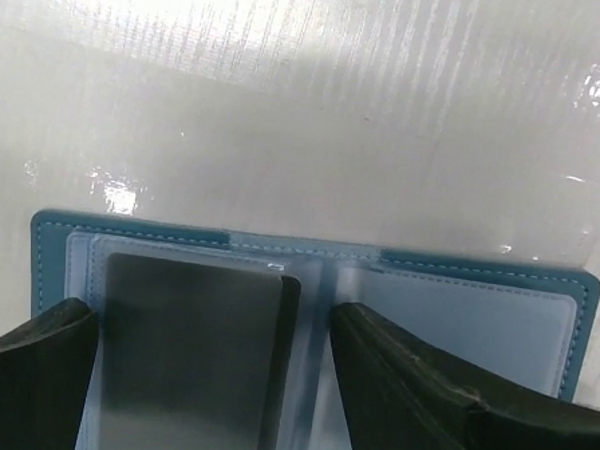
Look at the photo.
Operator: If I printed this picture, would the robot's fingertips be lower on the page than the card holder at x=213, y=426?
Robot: No.
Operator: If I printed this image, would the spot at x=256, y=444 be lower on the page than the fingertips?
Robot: Yes.
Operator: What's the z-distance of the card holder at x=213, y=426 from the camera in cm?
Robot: 16.3 centimetres.
